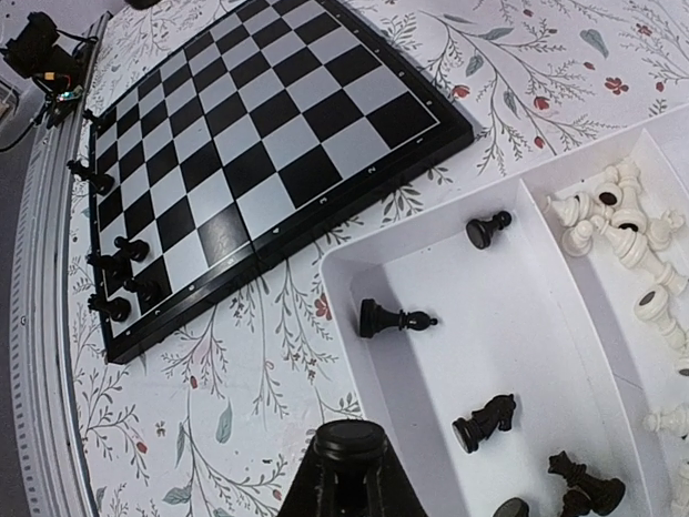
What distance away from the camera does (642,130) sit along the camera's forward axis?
14.4cm

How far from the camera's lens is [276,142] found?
0.232 m

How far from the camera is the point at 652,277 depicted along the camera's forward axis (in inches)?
5.75

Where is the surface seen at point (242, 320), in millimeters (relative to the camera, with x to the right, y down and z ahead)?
(-61, 37, 219)

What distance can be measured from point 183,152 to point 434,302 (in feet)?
0.686

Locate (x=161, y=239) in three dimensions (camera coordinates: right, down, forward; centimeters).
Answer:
(-12.6, -1.3, 24.0)

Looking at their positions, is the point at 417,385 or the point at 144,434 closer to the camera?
the point at 417,385

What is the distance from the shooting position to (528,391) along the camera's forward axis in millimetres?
156

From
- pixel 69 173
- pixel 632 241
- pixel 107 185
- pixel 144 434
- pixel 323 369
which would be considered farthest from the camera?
pixel 69 173

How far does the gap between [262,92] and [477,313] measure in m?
0.208

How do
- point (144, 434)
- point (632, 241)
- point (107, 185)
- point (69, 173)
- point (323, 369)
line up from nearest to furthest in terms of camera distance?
1. point (632, 241)
2. point (323, 369)
3. point (144, 434)
4. point (107, 185)
5. point (69, 173)

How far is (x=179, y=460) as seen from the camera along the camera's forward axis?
8.00 inches

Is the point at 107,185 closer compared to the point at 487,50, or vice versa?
the point at 487,50

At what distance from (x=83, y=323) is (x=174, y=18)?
1.290 feet

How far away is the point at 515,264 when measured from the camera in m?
0.177

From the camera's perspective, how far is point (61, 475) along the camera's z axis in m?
0.231

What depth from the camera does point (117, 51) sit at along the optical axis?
428mm

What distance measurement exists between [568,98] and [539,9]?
9.7cm

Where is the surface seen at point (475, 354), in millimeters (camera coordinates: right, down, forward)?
(63, 46, 170)

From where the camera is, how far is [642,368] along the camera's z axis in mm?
139

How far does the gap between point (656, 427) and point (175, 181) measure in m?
0.328

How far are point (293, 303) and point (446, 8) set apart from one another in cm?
25.3

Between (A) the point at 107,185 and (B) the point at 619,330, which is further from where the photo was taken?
(A) the point at 107,185
